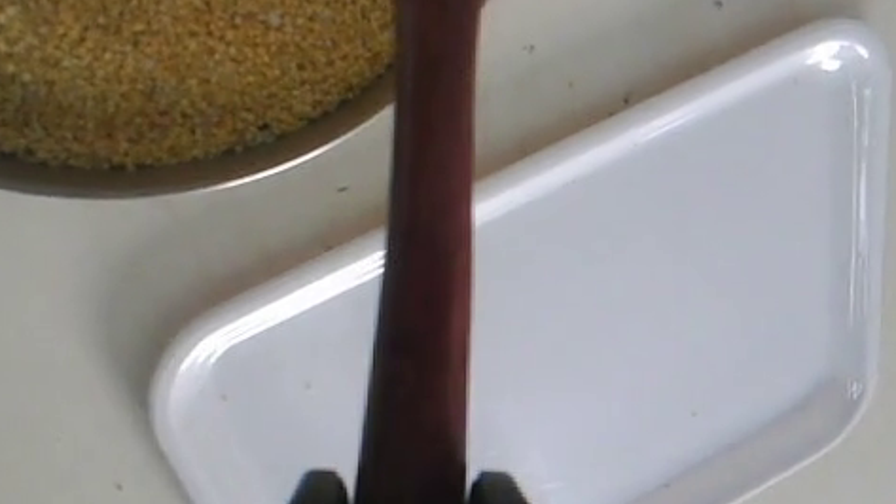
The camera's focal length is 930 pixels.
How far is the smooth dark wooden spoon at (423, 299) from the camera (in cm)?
10.4
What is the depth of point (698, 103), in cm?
29.2
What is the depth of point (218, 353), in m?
0.268
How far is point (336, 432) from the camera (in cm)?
30.1
